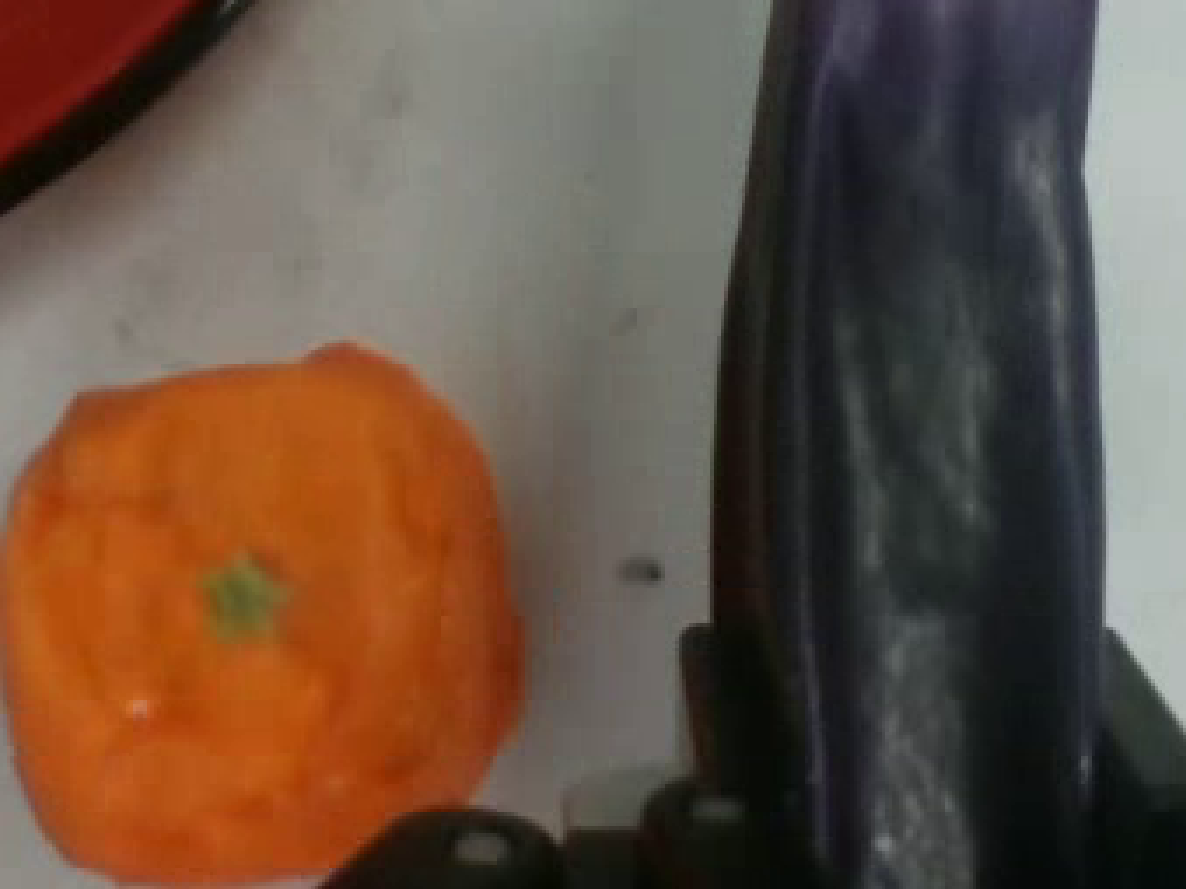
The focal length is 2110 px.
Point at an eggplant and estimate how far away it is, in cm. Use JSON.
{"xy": [907, 379], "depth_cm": 16.1}
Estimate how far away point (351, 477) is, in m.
0.220
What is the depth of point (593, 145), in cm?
26.1
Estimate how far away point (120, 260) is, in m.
0.262
